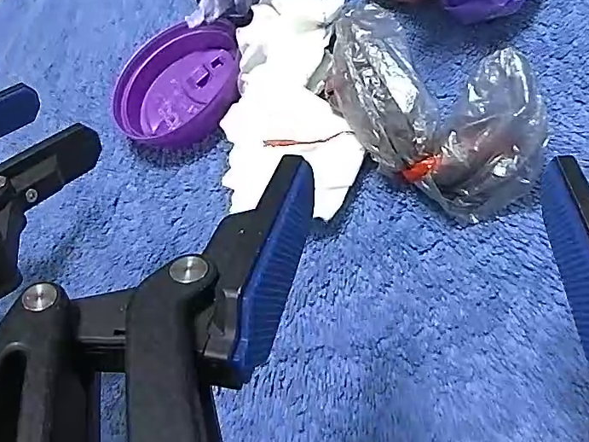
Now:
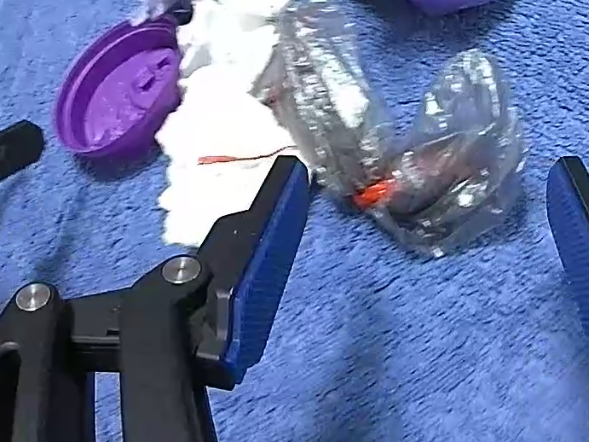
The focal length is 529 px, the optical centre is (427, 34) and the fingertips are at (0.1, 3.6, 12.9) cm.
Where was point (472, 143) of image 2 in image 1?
[507, 123]
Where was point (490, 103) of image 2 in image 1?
[522, 91]
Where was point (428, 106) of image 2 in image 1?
[469, 94]
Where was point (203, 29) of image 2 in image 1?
[260, 32]
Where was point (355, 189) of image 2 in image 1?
[406, 165]
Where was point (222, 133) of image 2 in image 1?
[283, 120]
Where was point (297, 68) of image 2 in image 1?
[355, 64]
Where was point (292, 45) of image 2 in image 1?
[351, 44]
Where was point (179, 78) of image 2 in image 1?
[239, 73]
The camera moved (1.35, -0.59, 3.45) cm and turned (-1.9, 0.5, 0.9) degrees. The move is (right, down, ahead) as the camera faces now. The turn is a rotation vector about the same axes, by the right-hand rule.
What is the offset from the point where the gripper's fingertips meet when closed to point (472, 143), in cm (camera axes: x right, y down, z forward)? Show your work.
Match in image 1: (507, 123)
Lens distortion: small
With the camera's turn undone = (507, 123) rotated by (1.9, -0.5, -0.9) degrees = (503, 104)
Disparity in y = 104 − 143 = -39 px
Pixels from centre = 104 − 34 = 70 px
Depth = (focal length × move down − pixels from centre × move ahead) ÷ disparity = (529 × (-0.59) − 70 × 3.45) ÷ (-39) = (-312.11 − 241.5) ÷ (-39) = -553.61 ÷ (-39) = 14.2 cm
Right of the camera = (x − centre x) × depth ÷ focal length = (472 − 427) × 14.2 ÷ 529 = 1.2 cm
Down from the camera = (y − centre y) × depth ÷ focal length = (143 − 34) × 14.2 ÷ 529 = 2.9 cm
Offset = (right, down, depth) − fingertips = (1.2, 2.9, 14.2) − (0.1, 3.6, 12.9) = (1.1, -0.7, 1.3) cm
Between the fingers? maybe
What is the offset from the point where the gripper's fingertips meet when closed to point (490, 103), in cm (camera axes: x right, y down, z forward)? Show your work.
Match in image 1: (522, 91)
Lens distortion: small
With the camera's turn undone = (522, 91) rotated by (1.9, -0.5, -0.9) degrees = (518, 72)
Disparity in y = 72 − 103 = -31 px
Pixels from centre = 72 − 34 = 38 px
Depth = (focal length × move down − pixels from centre × move ahead) ÷ disparity = (529 × (-0.59) − 38 × 3.45) ÷ (-31) = (-312.11 − 131.1) ÷ (-31) = -443.21 ÷ (-31) = 14.3 cm
Right of the camera = (x − centre x) × depth ÷ focal length = (490 − 427) × 14.3 ÷ 529 = 1.7 cm
Down from the camera = (y − centre y) × depth ÷ focal length = (103 − 34) × 14.3 ÷ 529 = 1.9 cm
Offset = (right, down, depth) − fingertips = (1.7, 1.9, 14.3) − (0.1, 3.6, 12.9) = (1.6, -1.7, 1.4) cm
Between the fingers? no
